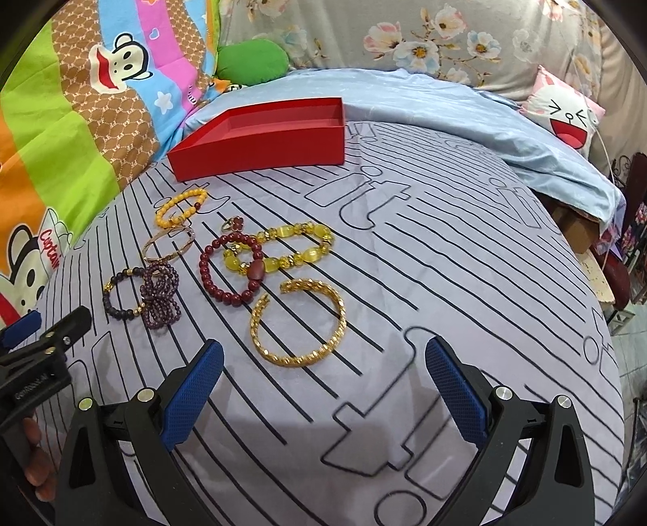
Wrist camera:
The range from the camera to pixel x=218, y=444 is 0.10 meters.
Between pixel x=242, y=120 and pixel x=252, y=421, the one closer to the camera is pixel x=252, y=421.
Measured in 3D, the distance from pixel x=356, y=62 to pixel x=242, y=120 is 0.88 meters.
The camera's distance to pixel x=224, y=163 comes out to 0.28 meters.
Going straight from pixel x=224, y=163 to pixel x=218, y=444 covers 0.30 meters.
